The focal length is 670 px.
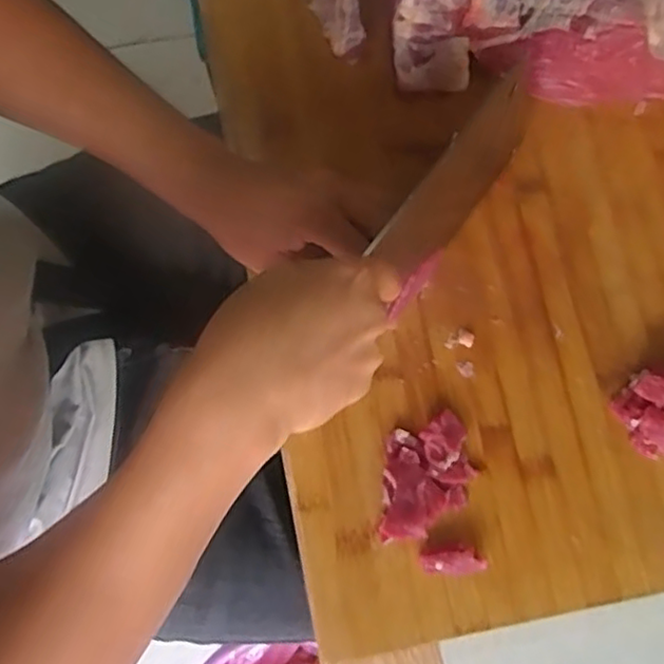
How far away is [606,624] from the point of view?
45.6cm

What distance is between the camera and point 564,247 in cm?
47.7

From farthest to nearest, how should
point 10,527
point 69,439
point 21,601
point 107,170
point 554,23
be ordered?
point 107,170
point 69,439
point 554,23
point 10,527
point 21,601

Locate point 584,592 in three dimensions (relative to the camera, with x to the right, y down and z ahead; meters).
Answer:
(0.163, 0.168, 0.427)

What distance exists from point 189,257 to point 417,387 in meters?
0.288

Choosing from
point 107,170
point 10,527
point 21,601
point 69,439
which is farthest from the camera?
point 107,170

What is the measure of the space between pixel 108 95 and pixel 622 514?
16.92 inches

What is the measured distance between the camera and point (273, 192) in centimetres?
42.5

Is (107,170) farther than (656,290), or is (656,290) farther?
(107,170)

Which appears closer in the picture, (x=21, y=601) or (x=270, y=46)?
(x=21, y=601)

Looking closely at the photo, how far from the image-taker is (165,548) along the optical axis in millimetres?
295

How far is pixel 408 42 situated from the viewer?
1.552ft

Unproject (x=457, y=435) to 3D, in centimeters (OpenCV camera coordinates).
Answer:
(8.4, 6.8, 44.1)

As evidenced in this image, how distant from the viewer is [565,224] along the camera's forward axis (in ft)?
1.574

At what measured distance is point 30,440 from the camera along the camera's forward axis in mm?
421

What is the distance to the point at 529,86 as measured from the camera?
1.592 ft

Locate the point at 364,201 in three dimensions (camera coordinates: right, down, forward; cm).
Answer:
(2.1, -8.2, 41.7)

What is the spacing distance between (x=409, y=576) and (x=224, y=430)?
207mm

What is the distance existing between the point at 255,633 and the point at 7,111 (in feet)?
1.429

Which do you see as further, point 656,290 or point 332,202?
point 656,290

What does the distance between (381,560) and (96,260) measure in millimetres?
348

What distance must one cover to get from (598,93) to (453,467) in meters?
0.290

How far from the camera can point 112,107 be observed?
1.406ft
